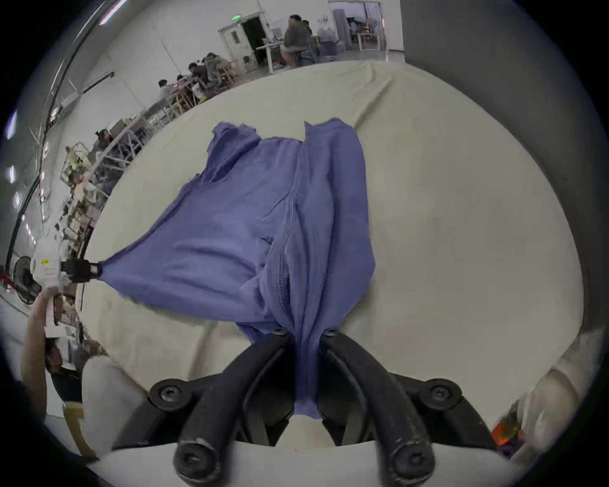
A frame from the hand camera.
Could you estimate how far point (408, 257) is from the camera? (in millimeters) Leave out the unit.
172
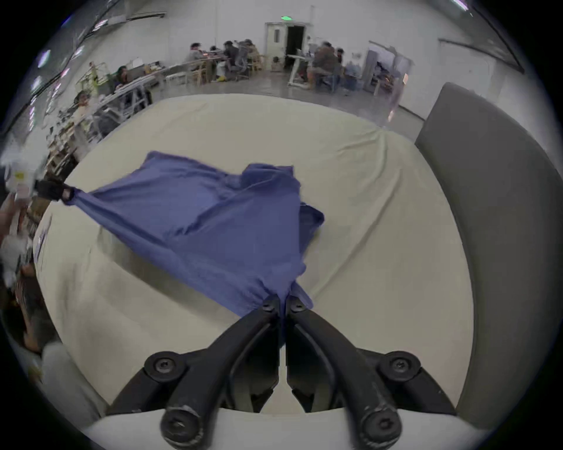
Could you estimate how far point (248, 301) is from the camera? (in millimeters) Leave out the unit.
164
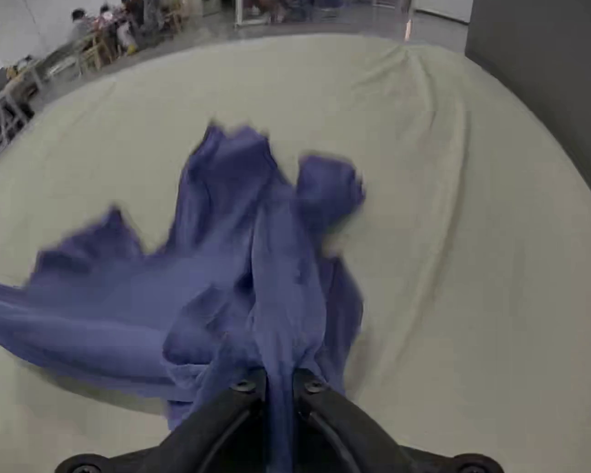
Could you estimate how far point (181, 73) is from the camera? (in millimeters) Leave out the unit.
571
